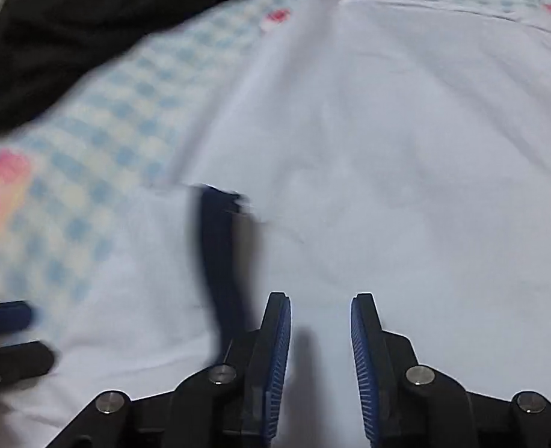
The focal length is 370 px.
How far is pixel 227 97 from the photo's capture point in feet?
0.726

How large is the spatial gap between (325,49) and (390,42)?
5.0 centimetres

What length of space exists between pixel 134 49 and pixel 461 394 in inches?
12.67

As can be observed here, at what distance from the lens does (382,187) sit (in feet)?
0.545

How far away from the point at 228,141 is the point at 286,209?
5.8cm

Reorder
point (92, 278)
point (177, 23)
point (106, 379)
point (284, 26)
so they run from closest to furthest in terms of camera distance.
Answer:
1. point (106, 379)
2. point (92, 278)
3. point (284, 26)
4. point (177, 23)

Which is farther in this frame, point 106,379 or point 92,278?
point 92,278

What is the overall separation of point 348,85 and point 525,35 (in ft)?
0.606

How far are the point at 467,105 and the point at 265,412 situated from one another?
200mm

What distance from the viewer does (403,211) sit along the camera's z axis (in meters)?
0.157

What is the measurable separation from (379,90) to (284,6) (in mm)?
168

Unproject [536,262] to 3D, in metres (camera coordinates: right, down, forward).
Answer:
(0.114, 0.018, 0.132)

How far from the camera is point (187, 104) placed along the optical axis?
0.225 meters

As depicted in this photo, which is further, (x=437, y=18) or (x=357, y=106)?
(x=437, y=18)

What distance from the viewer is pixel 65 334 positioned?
0.464 feet

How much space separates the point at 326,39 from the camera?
0.249 meters

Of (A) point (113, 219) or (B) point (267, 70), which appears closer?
(A) point (113, 219)

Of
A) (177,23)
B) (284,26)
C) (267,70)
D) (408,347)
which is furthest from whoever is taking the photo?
(177,23)

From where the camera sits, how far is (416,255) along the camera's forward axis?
145 mm

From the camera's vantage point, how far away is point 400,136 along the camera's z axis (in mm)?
182

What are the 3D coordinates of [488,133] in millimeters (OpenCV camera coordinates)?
(118, -50, 177)

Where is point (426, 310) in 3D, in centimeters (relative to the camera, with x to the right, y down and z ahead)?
(5.8, 3.4, 13.2)

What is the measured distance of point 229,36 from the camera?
0.903ft
